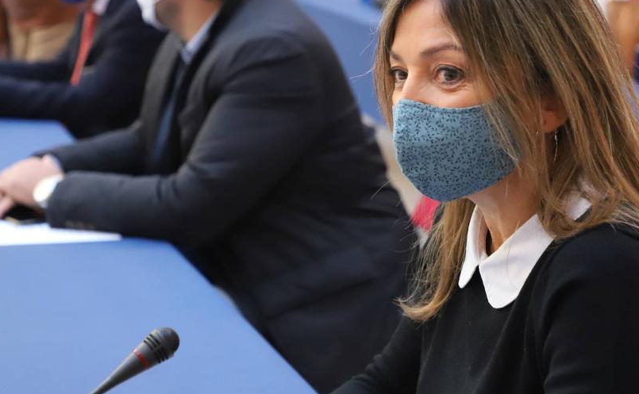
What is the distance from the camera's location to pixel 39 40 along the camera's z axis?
4.19 m

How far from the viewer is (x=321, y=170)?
2198mm

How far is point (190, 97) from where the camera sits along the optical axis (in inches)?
89.6

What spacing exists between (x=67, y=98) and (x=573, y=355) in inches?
87.5

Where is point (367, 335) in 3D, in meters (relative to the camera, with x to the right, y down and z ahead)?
(0.09, 0.25, 2.14)

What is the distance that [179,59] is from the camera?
2.48 meters

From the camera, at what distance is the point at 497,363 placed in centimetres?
113

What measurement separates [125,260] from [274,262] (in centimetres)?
33

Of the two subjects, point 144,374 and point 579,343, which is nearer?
point 579,343

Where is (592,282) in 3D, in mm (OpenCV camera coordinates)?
(238, 75, 1024)

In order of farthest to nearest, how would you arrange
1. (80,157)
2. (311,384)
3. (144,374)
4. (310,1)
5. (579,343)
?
(310,1), (80,157), (311,384), (144,374), (579,343)

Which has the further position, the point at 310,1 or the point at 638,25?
the point at 310,1

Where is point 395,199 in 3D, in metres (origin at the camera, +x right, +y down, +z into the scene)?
(0.15, 0.00, 2.31)

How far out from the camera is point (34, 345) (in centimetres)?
157

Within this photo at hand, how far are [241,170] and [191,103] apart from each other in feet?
0.82

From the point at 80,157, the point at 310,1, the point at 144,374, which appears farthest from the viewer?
the point at 310,1

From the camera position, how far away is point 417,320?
1.34 metres

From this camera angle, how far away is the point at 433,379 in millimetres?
1263

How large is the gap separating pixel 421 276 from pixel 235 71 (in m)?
0.86

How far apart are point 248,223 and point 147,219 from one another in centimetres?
22

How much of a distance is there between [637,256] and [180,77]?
148 centimetres

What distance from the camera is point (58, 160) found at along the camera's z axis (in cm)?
251

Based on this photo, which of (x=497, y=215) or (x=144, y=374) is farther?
(x=144, y=374)
